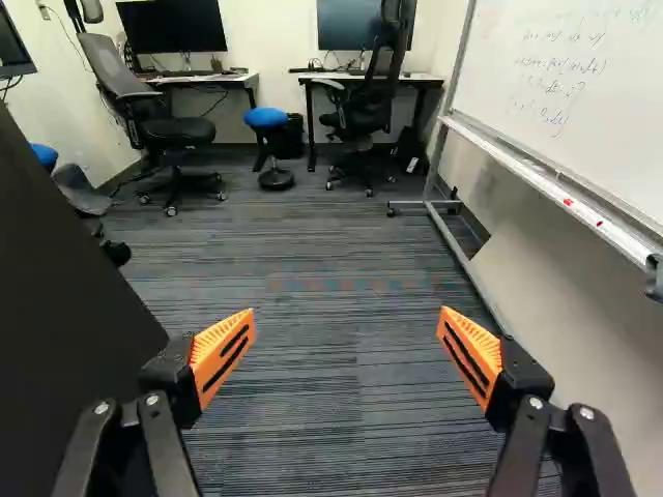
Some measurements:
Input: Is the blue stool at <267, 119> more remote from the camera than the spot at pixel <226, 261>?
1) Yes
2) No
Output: 1
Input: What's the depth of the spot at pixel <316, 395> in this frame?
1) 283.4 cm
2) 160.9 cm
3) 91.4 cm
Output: 3
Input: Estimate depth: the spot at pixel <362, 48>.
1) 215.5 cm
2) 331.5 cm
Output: 1
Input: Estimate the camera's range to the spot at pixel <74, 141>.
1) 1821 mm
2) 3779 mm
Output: 1
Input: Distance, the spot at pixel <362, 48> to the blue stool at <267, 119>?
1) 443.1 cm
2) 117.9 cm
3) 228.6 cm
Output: 2
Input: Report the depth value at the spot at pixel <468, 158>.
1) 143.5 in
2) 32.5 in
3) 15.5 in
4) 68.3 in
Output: 4
